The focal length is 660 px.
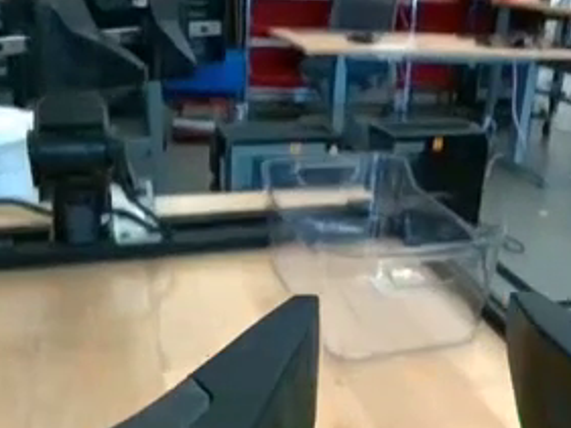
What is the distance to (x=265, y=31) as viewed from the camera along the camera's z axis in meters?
4.787

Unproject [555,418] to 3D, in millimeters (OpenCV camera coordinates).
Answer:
(35, 26, 81)

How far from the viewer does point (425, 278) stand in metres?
0.545

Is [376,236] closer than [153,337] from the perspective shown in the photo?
No

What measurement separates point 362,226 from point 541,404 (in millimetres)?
727

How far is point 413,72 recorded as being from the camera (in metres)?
4.595

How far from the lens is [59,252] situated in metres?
0.708

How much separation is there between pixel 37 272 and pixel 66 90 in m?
0.325

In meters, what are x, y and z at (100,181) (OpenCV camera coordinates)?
(-0.190, -0.034, 0.699)

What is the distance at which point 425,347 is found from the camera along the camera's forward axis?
583 millimetres

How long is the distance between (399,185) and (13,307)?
16.67 inches

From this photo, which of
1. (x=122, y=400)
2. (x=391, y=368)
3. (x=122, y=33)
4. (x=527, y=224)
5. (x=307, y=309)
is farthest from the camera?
(x=527, y=224)

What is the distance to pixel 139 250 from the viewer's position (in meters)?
0.734

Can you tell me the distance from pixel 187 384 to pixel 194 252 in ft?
2.241

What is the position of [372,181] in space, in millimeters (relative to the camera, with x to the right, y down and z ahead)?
(106, -39, 781)

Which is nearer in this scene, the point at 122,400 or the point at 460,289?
the point at 122,400

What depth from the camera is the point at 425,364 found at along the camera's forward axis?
56.0 centimetres

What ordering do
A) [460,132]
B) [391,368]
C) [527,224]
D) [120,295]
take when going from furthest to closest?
[527,224] > [460,132] > [120,295] > [391,368]

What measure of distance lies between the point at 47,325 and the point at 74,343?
0.140ft

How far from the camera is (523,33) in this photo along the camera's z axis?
14.685ft

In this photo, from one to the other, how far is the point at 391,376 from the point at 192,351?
17.0 centimetres

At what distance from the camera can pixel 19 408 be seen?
0.496 meters

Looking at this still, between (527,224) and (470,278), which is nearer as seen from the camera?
(470,278)
